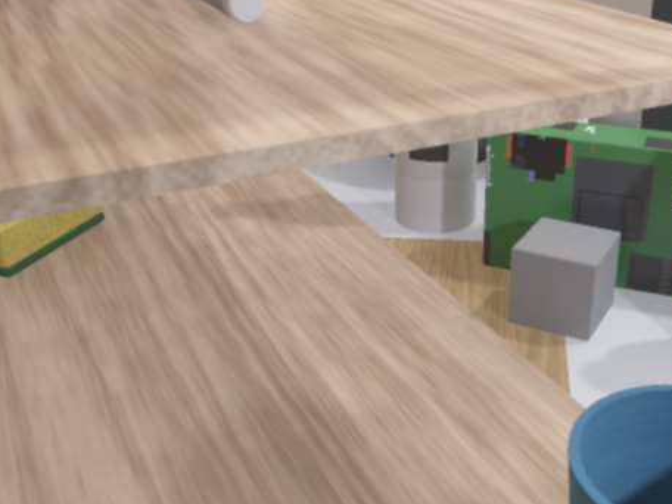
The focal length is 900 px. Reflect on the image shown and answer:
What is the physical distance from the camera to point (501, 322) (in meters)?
0.526

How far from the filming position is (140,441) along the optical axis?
1.408ft

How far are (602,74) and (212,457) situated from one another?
0.250m

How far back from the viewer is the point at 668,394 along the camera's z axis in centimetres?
26.4

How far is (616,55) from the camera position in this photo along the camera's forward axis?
287 millimetres

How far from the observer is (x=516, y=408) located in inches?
17.18

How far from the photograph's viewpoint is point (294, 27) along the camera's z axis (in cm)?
33.6

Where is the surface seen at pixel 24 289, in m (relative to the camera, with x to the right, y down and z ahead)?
(-0.191, 0.023, 0.573)

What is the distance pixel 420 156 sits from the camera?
2.032ft

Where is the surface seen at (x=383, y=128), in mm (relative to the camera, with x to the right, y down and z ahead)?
(12, -31, 226)

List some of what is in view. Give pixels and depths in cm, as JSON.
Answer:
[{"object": "cube", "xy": [563, 277], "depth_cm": 49.3}]

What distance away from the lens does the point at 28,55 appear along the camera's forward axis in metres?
0.304
